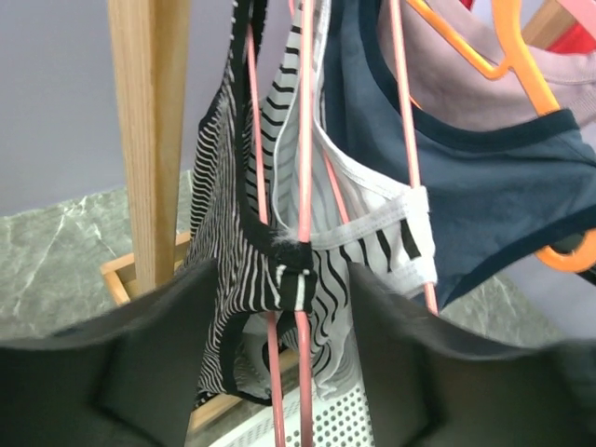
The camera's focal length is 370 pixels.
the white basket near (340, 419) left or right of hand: right
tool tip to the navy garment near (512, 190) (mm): 191
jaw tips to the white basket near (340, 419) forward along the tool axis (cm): 3
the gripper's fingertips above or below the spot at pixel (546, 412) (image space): above
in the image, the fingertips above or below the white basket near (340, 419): above
